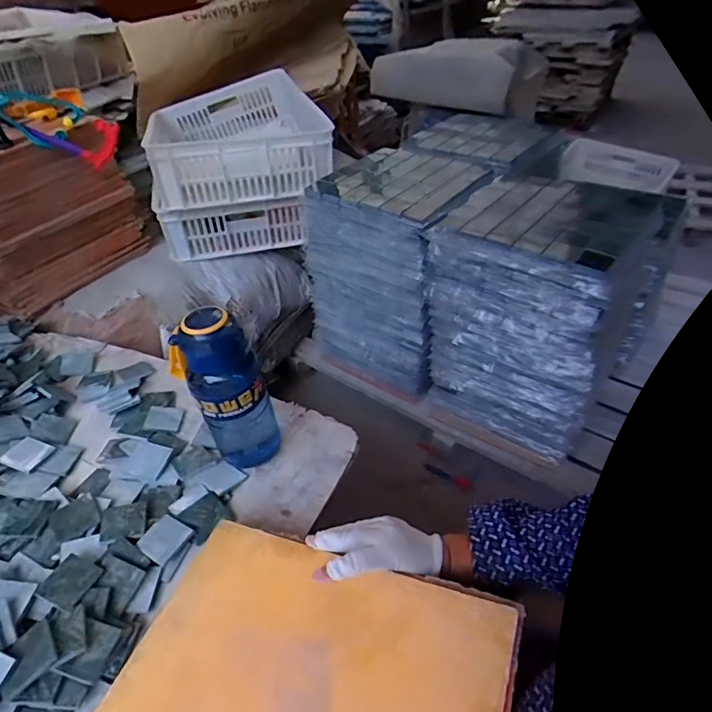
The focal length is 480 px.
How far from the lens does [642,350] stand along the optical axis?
1.276 metres

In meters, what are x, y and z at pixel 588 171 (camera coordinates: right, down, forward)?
(0.970, -0.768, 2.004)

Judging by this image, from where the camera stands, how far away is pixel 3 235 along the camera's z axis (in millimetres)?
990

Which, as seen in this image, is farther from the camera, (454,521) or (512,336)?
(454,521)

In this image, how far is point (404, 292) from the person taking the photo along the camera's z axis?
1.096 metres

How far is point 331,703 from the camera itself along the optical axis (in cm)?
39.0

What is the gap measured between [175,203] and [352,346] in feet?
1.871

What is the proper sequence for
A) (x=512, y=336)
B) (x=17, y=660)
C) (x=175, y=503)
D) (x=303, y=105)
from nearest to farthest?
1. (x=17, y=660)
2. (x=175, y=503)
3. (x=512, y=336)
4. (x=303, y=105)

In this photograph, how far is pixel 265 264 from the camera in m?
1.358

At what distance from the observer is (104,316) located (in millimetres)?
1069

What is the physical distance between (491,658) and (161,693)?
0.936ft

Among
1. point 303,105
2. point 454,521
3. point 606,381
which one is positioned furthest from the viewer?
point 303,105

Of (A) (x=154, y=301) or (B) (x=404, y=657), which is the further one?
(A) (x=154, y=301)

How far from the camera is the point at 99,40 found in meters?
1.557

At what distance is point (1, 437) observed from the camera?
701mm

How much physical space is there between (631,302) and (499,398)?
35.8cm

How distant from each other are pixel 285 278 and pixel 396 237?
48.7cm

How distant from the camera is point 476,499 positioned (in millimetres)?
1124

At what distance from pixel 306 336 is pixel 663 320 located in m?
1.062

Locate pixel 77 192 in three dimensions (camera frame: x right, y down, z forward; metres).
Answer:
(-0.630, -0.371, 1.088)

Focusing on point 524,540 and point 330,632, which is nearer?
point 330,632

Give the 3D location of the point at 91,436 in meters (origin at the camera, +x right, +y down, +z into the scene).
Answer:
(-0.400, 0.122, 0.727)

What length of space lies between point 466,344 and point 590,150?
4.644 feet
